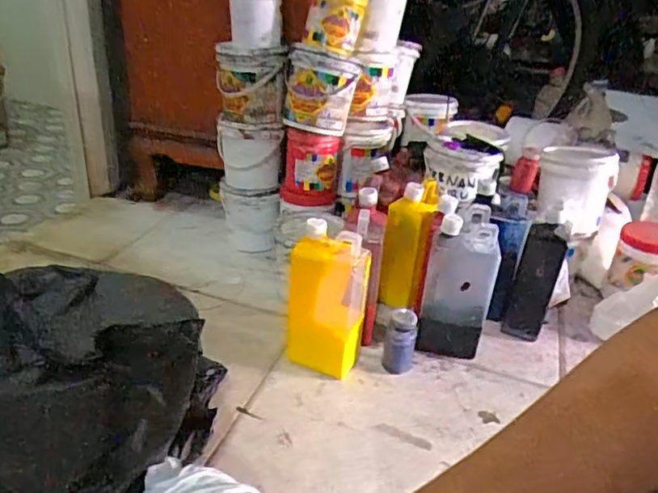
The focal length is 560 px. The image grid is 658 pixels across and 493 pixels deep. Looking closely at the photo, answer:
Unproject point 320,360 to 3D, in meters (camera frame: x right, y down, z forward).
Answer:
(-0.012, 0.162, 0.804)

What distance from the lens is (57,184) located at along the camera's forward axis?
5.246 feet

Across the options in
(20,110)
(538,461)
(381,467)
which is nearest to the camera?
(538,461)

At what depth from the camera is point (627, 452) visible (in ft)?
1.051

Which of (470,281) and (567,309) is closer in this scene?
(470,281)

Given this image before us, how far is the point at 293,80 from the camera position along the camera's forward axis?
3.223 feet

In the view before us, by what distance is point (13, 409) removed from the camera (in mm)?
522

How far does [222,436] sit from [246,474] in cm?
6.9

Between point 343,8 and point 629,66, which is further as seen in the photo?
point 629,66

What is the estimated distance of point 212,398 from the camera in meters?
0.759

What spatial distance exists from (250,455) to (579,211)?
665 mm

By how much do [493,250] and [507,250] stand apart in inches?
4.71

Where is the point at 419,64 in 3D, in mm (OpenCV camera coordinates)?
(210, -420, 1301)

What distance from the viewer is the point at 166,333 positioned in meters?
0.494

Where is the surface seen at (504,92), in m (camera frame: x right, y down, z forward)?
(0.554, -0.488, 1.789)

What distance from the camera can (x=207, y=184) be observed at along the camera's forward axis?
132.5cm

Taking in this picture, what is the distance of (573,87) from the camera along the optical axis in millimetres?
1409

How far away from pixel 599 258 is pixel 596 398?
880 millimetres

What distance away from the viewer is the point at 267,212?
1106mm

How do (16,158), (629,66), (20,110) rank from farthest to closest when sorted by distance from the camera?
(629,66), (20,110), (16,158)

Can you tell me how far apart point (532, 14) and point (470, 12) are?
0.458 m

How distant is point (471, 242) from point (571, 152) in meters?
0.331

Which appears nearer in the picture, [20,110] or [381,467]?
[381,467]
